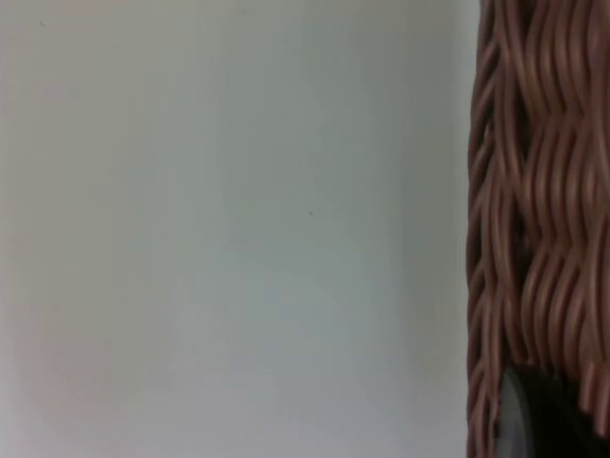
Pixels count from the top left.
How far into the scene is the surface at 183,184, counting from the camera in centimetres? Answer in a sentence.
The depth is 27.6 centimetres.

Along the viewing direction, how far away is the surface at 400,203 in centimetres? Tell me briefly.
Approximately 32.4 centimetres.

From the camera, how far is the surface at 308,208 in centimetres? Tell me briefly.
Close to 30.2 centimetres.

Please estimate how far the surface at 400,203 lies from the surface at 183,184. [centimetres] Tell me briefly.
11.0 centimetres or so.

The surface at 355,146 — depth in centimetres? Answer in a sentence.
The depth is 31.2 centimetres.

